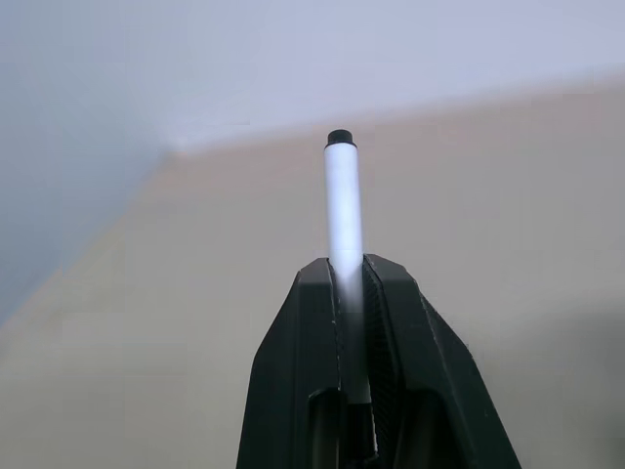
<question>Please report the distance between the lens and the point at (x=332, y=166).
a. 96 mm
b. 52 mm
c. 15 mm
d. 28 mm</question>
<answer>a</answer>
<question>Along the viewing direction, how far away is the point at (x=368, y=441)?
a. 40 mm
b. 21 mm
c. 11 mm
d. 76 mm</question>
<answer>d</answer>
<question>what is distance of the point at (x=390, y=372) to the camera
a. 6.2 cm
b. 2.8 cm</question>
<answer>a</answer>
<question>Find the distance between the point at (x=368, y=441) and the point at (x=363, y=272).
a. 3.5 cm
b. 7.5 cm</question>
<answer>a</answer>
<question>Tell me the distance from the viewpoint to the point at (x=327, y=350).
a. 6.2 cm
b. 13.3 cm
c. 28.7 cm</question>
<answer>a</answer>
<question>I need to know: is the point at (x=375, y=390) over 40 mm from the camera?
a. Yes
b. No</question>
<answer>a</answer>
